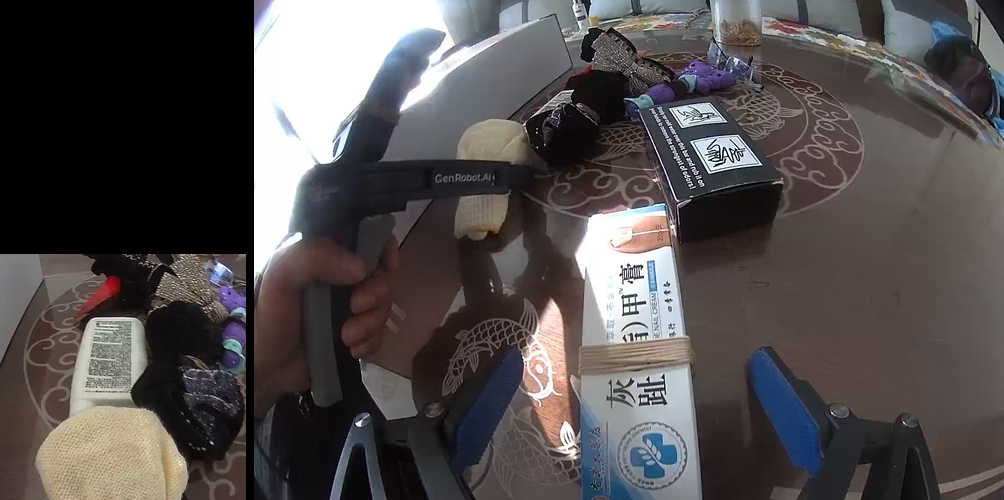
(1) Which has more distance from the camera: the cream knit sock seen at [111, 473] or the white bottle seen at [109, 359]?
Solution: the white bottle
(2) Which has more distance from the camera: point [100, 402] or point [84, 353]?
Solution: point [84, 353]
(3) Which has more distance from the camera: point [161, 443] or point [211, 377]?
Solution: point [211, 377]
